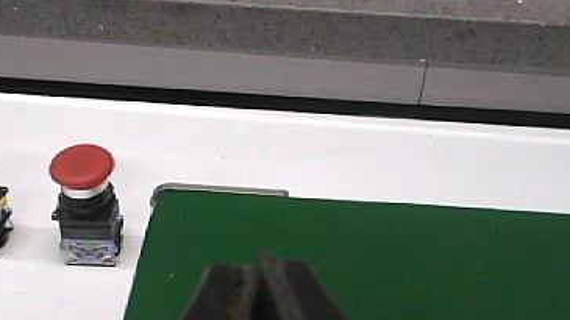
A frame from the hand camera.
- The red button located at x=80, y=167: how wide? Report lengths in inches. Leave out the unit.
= 1.5
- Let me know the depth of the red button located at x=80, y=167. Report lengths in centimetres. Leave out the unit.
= 46.5
